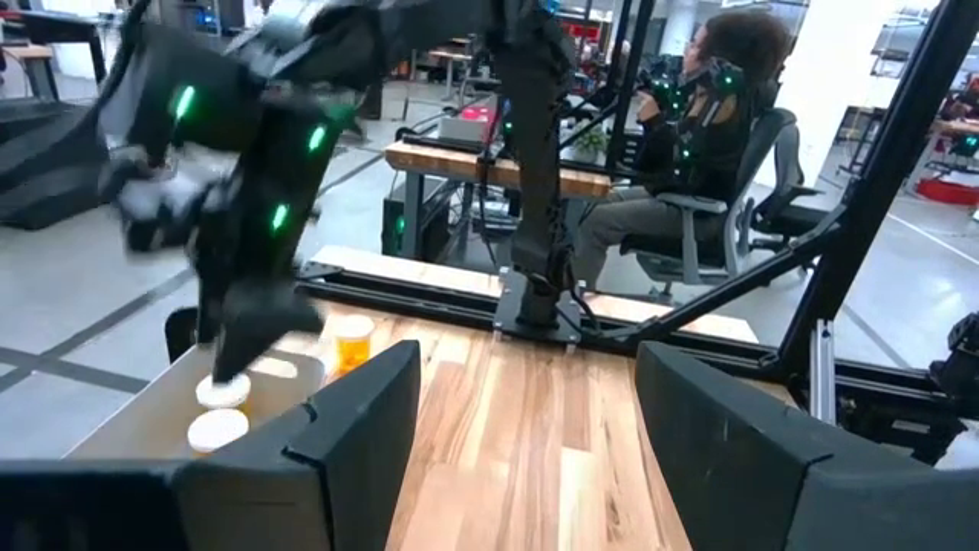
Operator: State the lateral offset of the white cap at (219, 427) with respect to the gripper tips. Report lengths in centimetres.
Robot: left 24.2
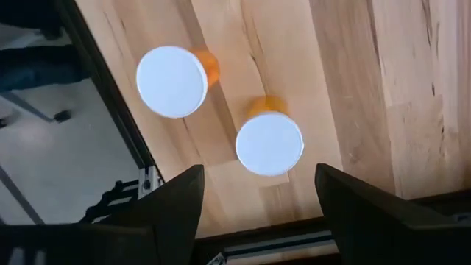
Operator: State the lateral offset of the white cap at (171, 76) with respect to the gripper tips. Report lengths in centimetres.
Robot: left 5.5
